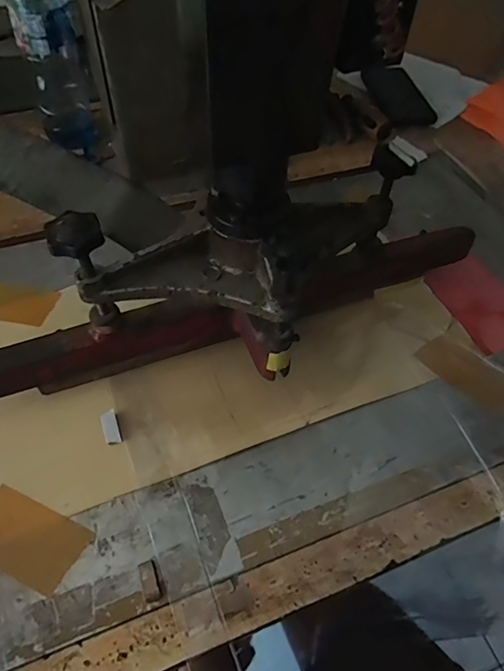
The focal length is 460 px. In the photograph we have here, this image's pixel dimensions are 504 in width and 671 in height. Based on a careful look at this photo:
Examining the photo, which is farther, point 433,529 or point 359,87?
point 359,87

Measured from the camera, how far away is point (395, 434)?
388mm

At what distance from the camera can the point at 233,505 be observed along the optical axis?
0.349 meters

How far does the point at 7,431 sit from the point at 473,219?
1.836ft

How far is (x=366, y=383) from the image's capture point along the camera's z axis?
0.412m

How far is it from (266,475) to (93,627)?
155mm

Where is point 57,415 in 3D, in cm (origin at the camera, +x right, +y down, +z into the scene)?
(-16.5, 6.8, 38.6)

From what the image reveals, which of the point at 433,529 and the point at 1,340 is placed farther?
the point at 1,340

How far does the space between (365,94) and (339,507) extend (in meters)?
0.672

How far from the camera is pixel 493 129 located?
2.224ft

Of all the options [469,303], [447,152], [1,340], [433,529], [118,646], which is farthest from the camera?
[447,152]

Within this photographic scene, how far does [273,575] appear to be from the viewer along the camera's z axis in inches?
12.76

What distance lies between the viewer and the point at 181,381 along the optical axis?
1.337 feet

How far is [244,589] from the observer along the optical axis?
31.8 centimetres

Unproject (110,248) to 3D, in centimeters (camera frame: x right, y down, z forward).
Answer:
(-11.1, -6.8, 35.8)

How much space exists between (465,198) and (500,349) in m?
0.242

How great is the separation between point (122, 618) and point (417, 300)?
38.4 centimetres

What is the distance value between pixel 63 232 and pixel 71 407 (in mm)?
172

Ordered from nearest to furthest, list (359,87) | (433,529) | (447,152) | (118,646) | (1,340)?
(118,646) → (433,529) → (1,340) → (447,152) → (359,87)

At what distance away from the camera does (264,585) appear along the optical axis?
12.62 inches

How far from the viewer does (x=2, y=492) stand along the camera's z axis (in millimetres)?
348

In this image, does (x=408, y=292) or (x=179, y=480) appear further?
(x=408, y=292)

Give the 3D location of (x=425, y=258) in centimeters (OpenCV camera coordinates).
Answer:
(18.5, -8.2, 48.5)
